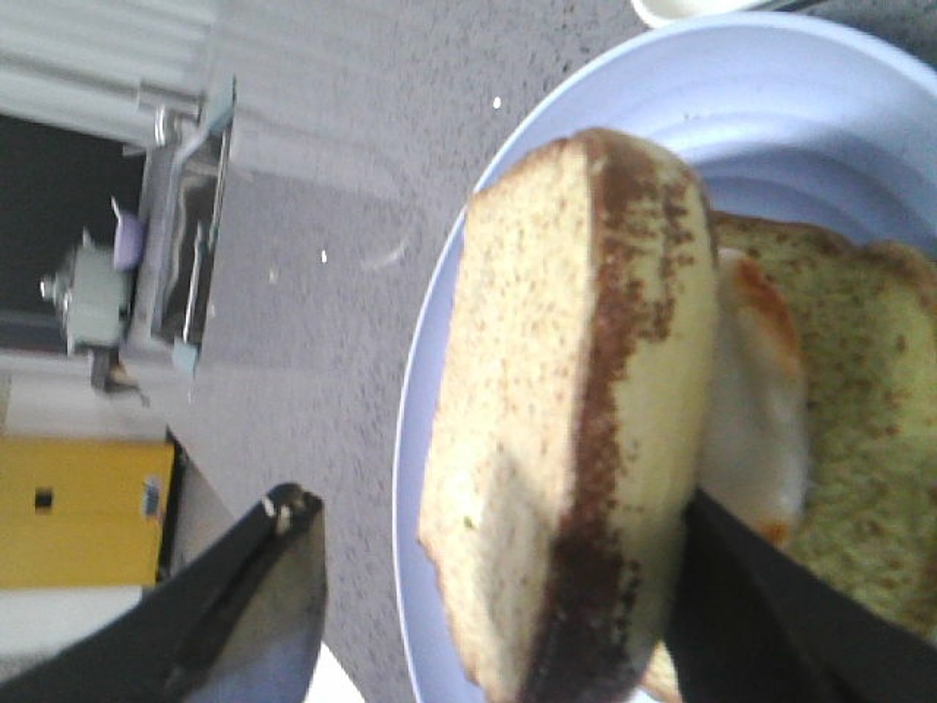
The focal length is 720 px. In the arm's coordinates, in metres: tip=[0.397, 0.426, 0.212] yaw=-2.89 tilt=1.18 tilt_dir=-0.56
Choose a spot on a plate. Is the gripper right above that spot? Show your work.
Plate: at (801, 116)
Spot straight below the gripper: (496, 533)
Offset right in the picture ≈ 0.024 m
Offset up in the picture ≈ 0.091 m
Picture right, in the arm's axes = (cos(yaw), sin(yaw)) = (cos(-2.89), sin(-2.89)) = (-0.969, -0.249)
Picture up, in the arm's axes = (-sin(yaw), cos(yaw)) = (0.249, -0.969)
Move = offset right * picture right + offset up * picture up = 0.024 * (-0.969, -0.249) + 0.091 * (0.249, -0.969) = (-0.001, -0.094) m
Goal = tip + move = (0.397, 0.426) + (-0.001, -0.094) = (0.396, 0.332) m
Length of the move = sqrt((-0.001)^2 + (-0.094)^2) = 0.094 m
Lined up (within 0.02 m)? 0.094 >= 0.02, so no
